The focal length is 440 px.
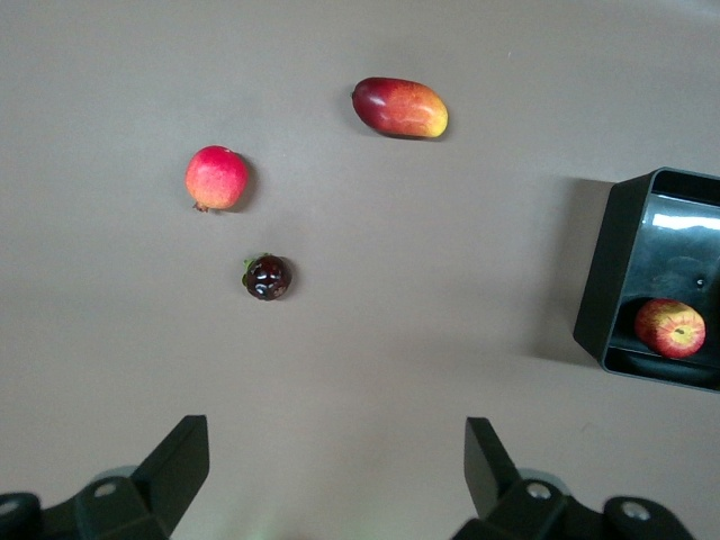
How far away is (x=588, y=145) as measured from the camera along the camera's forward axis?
22.58 inches

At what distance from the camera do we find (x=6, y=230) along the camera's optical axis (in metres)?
0.62

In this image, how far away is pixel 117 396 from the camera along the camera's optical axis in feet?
2.13

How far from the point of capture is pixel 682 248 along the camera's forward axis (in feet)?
1.92

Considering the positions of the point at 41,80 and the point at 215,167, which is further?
the point at 41,80

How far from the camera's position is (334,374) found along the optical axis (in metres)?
0.63

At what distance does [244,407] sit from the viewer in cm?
64.5

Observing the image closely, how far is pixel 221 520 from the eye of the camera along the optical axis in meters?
0.67

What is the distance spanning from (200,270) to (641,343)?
2.066 ft

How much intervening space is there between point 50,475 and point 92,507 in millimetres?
761

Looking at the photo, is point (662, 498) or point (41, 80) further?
point (662, 498)

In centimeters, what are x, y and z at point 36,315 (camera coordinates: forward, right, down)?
(63.6, -48.1, 6.0)

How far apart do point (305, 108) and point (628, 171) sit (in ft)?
1.44

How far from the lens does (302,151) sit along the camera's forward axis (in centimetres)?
58.8

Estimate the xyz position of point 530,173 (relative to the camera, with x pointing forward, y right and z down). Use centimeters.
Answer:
(58.1, 22.3, -13.5)

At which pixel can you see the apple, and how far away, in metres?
(672, 329), 0.535 metres

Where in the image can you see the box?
[624,282]

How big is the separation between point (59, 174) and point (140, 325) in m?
0.24

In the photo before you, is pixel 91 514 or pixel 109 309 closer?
pixel 91 514
